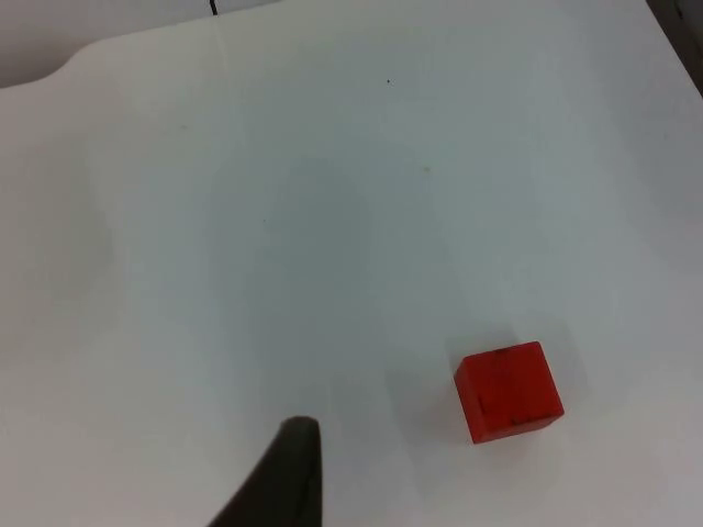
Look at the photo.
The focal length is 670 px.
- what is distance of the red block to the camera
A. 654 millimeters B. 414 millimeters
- B.
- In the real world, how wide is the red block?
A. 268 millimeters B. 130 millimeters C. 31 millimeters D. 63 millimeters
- D.
